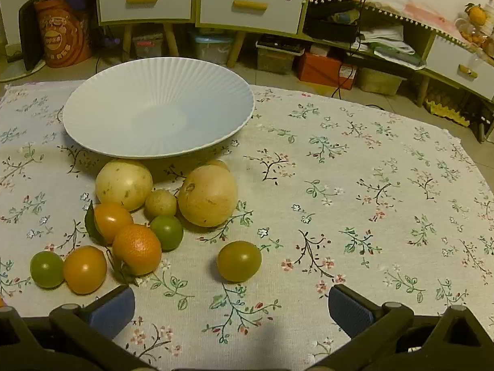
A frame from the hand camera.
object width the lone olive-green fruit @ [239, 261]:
3.2 centimeters.
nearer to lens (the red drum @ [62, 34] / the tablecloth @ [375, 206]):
The tablecloth.
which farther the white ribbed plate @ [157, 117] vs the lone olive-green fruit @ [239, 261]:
The white ribbed plate.
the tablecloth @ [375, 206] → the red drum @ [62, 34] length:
135.3 centimeters.
